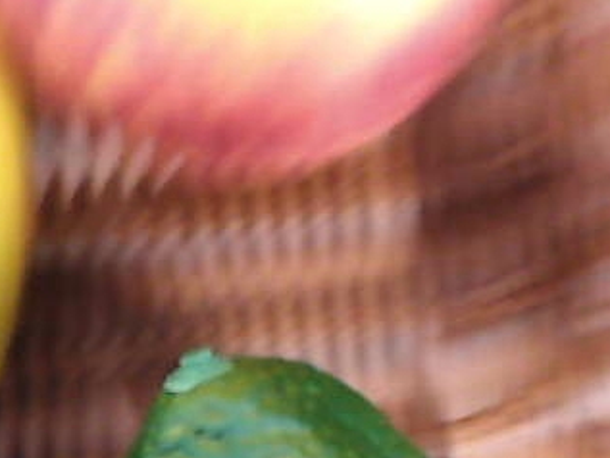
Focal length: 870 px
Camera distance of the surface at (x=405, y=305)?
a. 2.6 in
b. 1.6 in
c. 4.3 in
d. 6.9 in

d

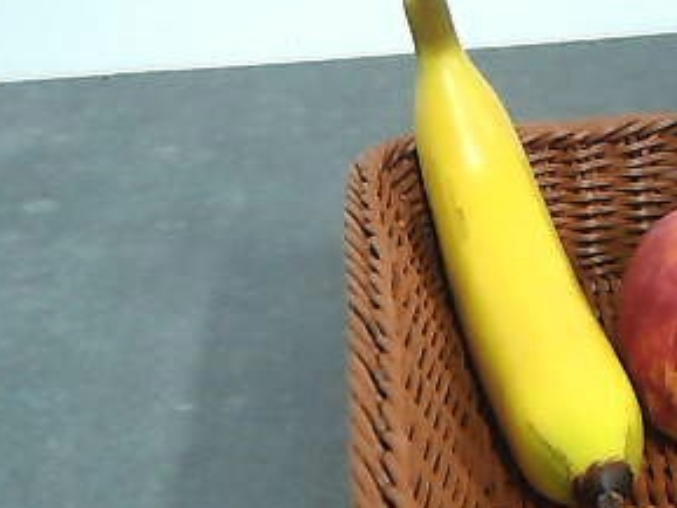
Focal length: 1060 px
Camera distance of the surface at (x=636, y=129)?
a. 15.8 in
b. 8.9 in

a

